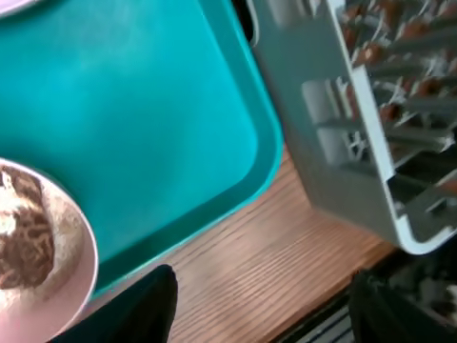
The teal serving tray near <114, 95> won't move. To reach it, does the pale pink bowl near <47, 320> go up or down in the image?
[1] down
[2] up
2
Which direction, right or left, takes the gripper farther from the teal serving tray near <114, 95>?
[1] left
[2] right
2
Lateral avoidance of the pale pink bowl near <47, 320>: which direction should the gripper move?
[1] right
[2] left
1
